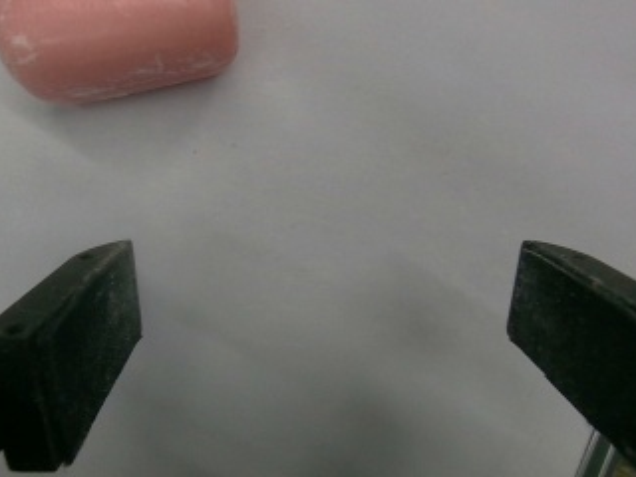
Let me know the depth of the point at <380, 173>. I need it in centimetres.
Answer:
The point at <380, 173> sits about 12.2 centimetres away.
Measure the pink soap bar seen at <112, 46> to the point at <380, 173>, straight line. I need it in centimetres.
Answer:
They're about 7.3 centimetres apart.
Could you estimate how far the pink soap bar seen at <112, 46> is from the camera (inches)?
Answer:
Roughly 3.5 inches from the viewpoint.
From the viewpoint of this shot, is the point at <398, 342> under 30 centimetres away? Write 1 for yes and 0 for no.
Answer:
1
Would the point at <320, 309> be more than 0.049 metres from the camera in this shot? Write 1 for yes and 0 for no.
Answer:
1
